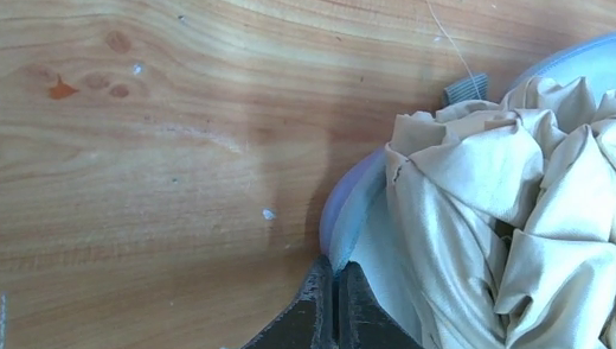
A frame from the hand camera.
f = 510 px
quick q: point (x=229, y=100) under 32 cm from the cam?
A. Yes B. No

A. Yes

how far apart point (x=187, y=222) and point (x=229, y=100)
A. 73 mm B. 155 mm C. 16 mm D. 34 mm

D. 34 mm

